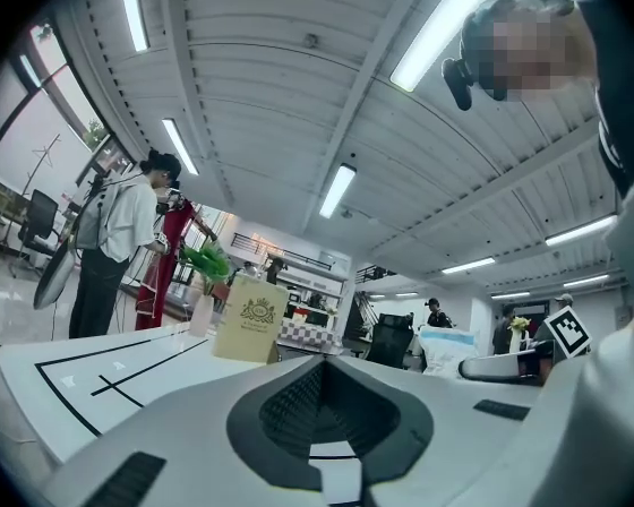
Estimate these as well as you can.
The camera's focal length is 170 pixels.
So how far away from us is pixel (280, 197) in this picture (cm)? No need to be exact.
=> around 347 cm
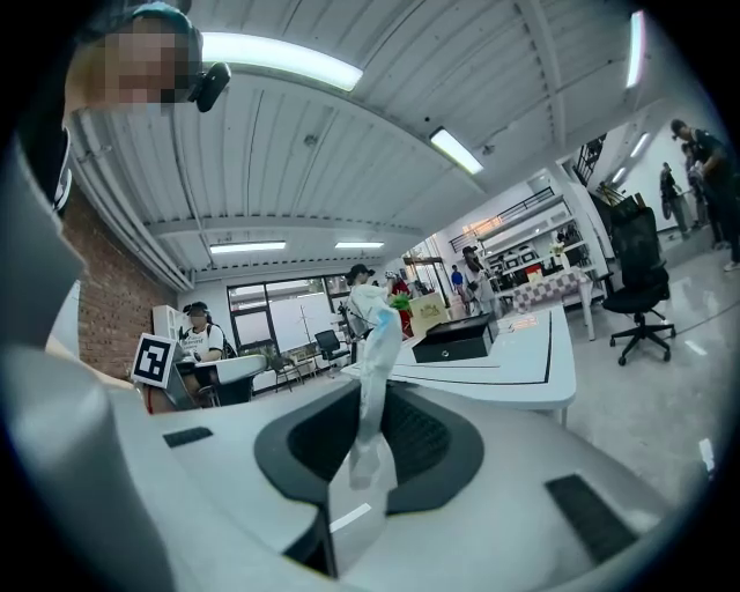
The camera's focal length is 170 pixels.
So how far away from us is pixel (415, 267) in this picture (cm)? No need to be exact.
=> around 574 cm
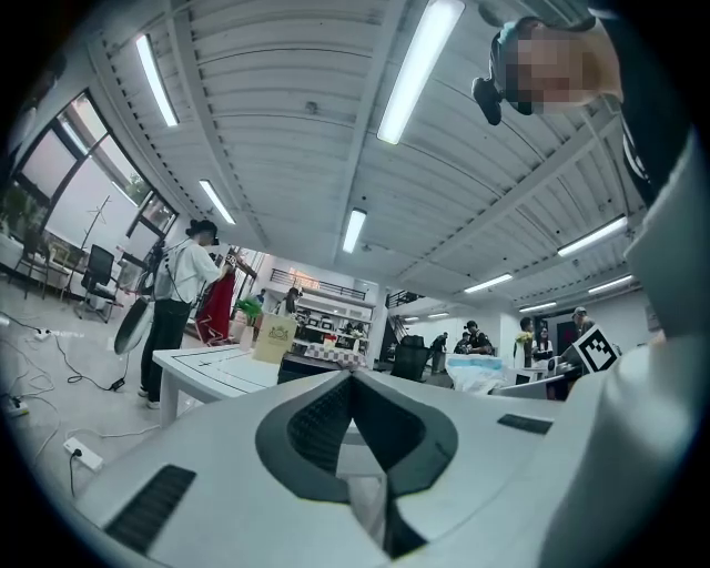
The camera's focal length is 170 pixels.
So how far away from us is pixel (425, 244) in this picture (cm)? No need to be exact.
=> around 313 cm
